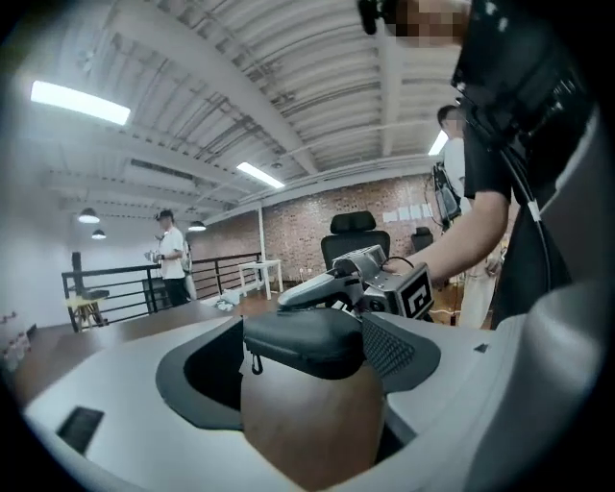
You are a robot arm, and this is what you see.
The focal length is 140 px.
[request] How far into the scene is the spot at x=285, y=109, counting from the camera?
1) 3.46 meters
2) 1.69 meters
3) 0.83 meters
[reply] 2)
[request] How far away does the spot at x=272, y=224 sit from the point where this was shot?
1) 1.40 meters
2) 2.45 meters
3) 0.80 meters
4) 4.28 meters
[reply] 4)
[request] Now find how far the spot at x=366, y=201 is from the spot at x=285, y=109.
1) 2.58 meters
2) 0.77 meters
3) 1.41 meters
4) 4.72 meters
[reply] 1)
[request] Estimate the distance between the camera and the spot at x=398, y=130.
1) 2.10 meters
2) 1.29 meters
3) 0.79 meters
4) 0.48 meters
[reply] 1)
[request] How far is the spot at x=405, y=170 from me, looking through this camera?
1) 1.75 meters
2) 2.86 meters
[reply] 2)
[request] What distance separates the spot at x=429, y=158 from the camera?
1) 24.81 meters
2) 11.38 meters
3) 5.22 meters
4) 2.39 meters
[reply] 4)
